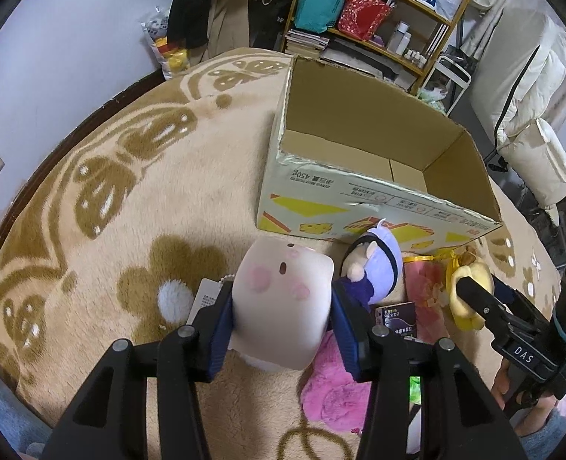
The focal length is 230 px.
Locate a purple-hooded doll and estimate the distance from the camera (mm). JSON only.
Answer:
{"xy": [376, 268], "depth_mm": 165}

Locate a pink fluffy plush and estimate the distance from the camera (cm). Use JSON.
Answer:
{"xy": [335, 387], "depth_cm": 14.1}

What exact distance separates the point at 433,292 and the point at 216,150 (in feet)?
0.964

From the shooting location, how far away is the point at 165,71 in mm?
829

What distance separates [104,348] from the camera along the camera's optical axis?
13.2 cm

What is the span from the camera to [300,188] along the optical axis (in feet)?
0.475

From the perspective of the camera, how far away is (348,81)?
19.7 cm

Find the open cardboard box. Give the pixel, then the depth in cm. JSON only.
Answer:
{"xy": [361, 204], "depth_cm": 15.5}

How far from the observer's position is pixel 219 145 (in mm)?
250

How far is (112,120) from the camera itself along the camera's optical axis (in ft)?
0.845

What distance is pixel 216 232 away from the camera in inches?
8.20

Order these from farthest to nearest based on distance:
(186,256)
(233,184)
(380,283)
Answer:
(233,184) > (186,256) > (380,283)

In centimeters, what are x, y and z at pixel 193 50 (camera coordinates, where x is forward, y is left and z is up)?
(75.5, 40.7, 81.7)

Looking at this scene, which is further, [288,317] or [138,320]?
[138,320]

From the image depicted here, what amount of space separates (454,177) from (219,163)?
0.977 ft

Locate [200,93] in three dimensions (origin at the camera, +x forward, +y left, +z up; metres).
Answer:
(0.310, 0.134, 0.222)

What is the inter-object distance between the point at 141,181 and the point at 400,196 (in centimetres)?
24.4

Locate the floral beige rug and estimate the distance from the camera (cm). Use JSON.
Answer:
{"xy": [144, 215], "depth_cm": 19.7}

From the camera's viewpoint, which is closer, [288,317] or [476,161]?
[288,317]

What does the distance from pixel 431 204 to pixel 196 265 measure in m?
0.195

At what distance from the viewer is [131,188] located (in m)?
0.207
